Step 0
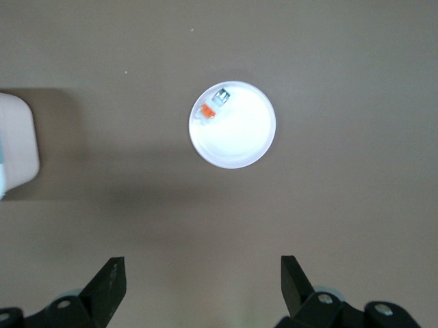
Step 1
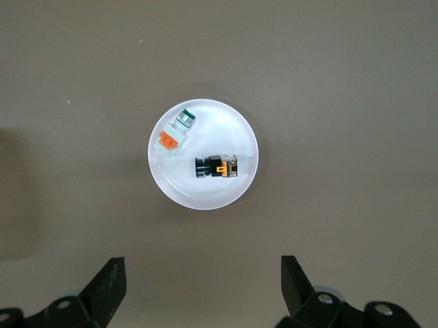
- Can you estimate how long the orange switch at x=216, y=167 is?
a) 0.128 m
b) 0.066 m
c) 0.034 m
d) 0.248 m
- b
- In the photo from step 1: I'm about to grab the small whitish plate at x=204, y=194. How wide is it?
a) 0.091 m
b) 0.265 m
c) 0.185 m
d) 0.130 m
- c
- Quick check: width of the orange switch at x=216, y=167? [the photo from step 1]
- 0.033 m
